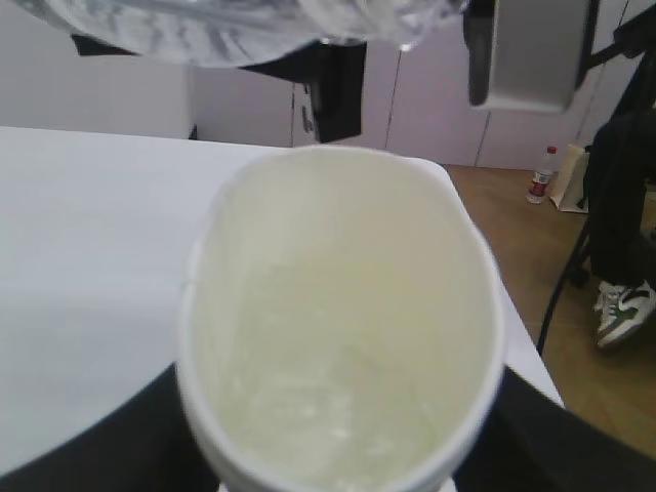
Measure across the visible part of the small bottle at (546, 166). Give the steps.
Real span ≈ 26.1 cm
Endpoints: (533, 203), (554, 146)
Apparent span = √((554 − 533)² + (203 − 146)²) = 61 px
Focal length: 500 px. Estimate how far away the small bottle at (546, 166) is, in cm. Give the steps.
Depth = focal length × real span / apparent span = 500 × 26.1 / 61 = 213.9 cm
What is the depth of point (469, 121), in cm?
223.2
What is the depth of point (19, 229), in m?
0.353
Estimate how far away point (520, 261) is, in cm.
173.1
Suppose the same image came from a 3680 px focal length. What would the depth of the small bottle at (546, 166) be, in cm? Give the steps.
Depth = focal length × real span / apparent span = 3680 × 26.1 / 61 = 1574.6 cm
